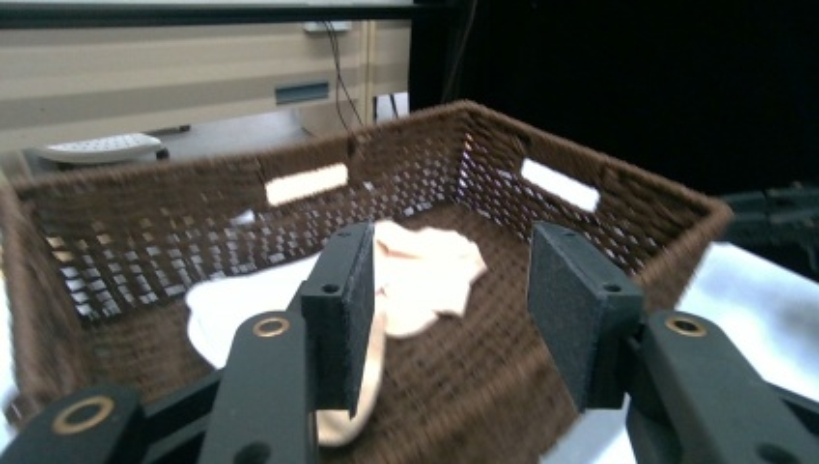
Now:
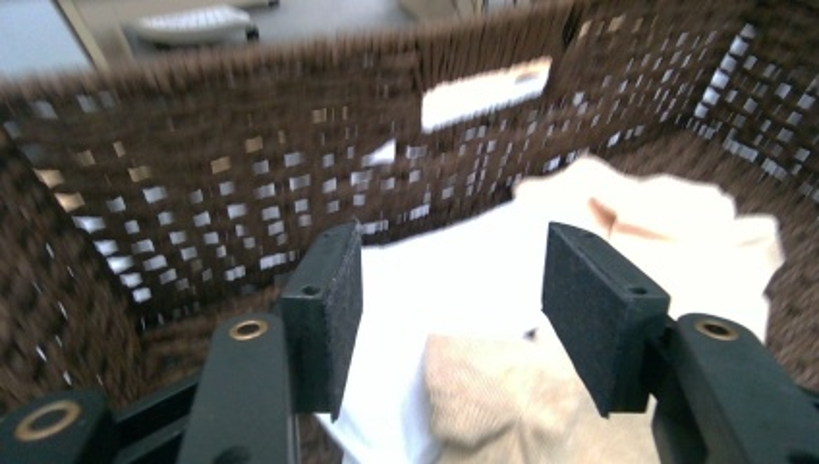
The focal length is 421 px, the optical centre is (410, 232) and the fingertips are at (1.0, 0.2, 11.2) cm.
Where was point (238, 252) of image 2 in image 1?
[152, 280]
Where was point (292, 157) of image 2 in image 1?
[188, 218]
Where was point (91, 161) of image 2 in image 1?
[73, 219]
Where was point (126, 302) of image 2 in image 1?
[76, 313]
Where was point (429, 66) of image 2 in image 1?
[267, 169]
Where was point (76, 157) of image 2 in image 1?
[65, 216]
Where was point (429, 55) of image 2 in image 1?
[266, 163]
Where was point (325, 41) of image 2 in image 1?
[206, 158]
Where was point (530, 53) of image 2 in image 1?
[327, 161]
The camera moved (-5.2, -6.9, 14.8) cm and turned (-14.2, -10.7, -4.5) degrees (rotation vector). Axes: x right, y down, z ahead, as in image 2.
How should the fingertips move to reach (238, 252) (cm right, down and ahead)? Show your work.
In image 1: (152, 280)
Lens distortion: small
Without the rotation = (152, 280) rotated by (14.2, 10.7, 4.5) degrees = (250, 159)
Parallax in y = 159 − 252 = -93 px
Pixels from centre = 159 − 232 = -73 px
Depth = (focal length × move down − pixels from centre × move ahead) / parallax = (421 × (-6.9) − (-73) × 14.8) / (-93) = (-2904.9 − (-1080.4)) / (-93) = -1824.5 / (-93) = 19.6 cm
Right of the camera = (x − centre x) × depth / focal length = (238 − 410) × 19.6 / 421 = -8.0 cm
Down from the camera = (y − centre y) × depth / focal length = (252 − 232) × 19.6 / 421 = 0.9 cm
From the fingertips = (right, down, depth) − fingertips = (-8.0, 0.9, 19.6) − (1.0, 0.2, 11.2) = (-9.0, 0.7, 8.4) cm
Would the fingertips close on that exact spot? no
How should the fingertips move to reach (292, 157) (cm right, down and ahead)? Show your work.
In image 1: (188, 218)
Lens distortion: small
Without the rotation = (188, 218) rotated by (14.2, 10.7, 4.5) degrees = (279, 101)
Parallax in y = 101 − 157 = -56 px
Pixels from centre = 101 − 232 = -131 px
Depth = (focal length × move down − pixels from centre × move ahead) / parallax = (421 × (-6.9) − (-131) × 14.8) / (-56) = (-2904.9 − (-1938.8)) / (-56) = -966.1 / (-56) = 17.3 cm
Right of the camera = (x − centre x) × depth / focal length = (292 − 410) × 17.3 / 421 = -4.8 cm
Down from the camera = (y − centre y) × depth / focal length = (157 − 232) × 17.3 / 421 = -3.1 cm
From the fingertips = (right, down, depth) − fingertips = (-4.8, -3.1, 17.3) − (1.0, 0.2, 11.2) = (-5.8, -3.3, 6.1) cm
Would the fingertips close on that exact spot? no
